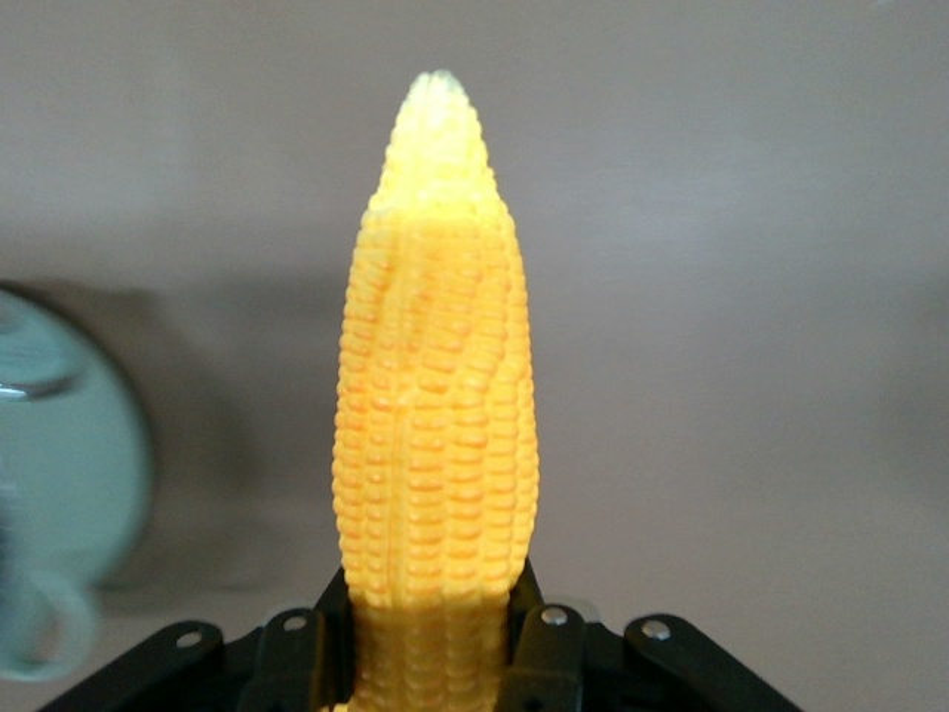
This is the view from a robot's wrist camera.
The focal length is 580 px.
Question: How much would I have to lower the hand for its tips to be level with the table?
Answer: 24.6 centimetres

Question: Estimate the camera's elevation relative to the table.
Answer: 39.5 centimetres

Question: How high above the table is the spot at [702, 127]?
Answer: 0.0 centimetres

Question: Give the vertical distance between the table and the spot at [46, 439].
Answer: 9.5 centimetres

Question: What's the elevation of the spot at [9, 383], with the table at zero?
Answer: 9.6 centimetres

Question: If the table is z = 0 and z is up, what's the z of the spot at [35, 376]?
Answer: 8.0 centimetres

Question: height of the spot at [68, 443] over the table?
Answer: 8.3 centimetres

